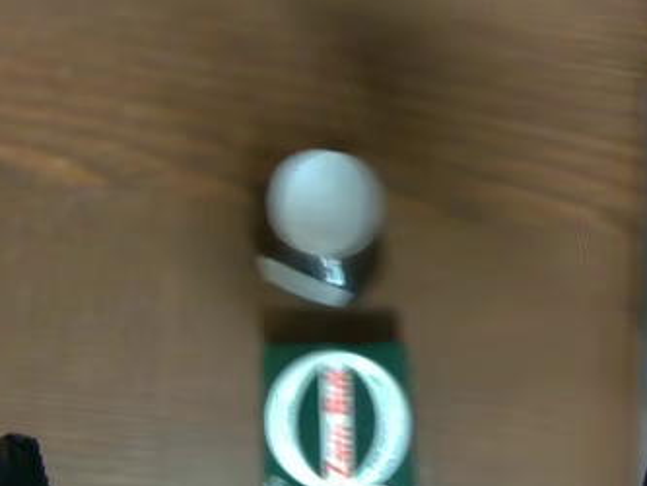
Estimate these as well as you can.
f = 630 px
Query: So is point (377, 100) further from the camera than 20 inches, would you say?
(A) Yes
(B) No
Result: (B) No
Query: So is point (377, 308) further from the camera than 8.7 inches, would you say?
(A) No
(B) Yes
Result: (B) Yes
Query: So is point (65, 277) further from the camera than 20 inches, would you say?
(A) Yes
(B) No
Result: (B) No
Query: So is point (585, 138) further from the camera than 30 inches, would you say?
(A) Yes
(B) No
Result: (B) No
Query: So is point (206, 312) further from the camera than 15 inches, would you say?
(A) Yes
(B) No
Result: (B) No
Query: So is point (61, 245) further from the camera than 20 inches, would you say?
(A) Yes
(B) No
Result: (B) No
